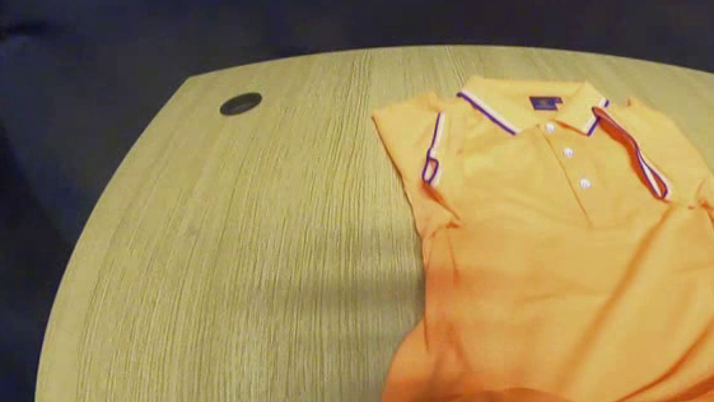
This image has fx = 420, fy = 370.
Query: If I'm looking through this camera, how far away is point (490, 118) in centimeters? Leave out the unit.
Result: 38.4
Query: I need to know which of the shirt at (584, 274) and point (217, 168) is farther from the camera.
Result: point (217, 168)
Query: what is distance of the table at (228, 311) to the camera
[centimeters] Leave out the unit.
Result: 26.0
Query: Is point (713, 43) out past 20 centimetres from the camera? Return a boolean.
Result: true
Query: What's the depth to point (457, 321) in centimeters? Leave out the unit.
Result: 22.2
Query: Please tell me the depth of point (195, 363) as seen from the camera. [centimeters] Leave out the unit.
Result: 23.4
